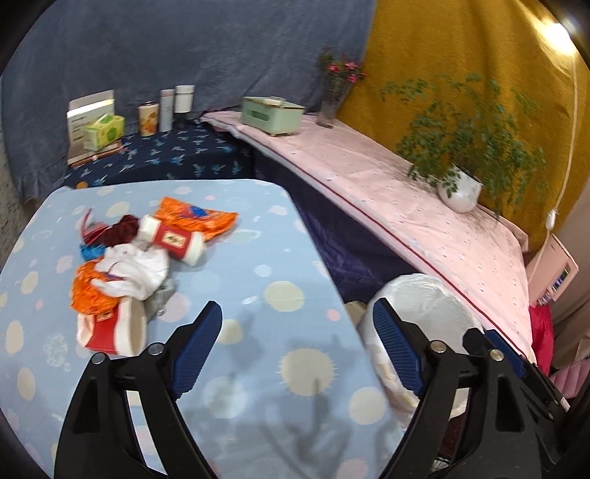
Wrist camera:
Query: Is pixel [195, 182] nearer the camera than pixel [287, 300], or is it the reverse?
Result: Pixel [287, 300].
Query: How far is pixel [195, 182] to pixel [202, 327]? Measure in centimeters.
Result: 45 cm.
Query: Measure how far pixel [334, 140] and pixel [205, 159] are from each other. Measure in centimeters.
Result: 52 cm.
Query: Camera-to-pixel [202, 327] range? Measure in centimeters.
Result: 9 cm.
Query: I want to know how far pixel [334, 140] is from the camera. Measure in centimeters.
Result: 88 cm.
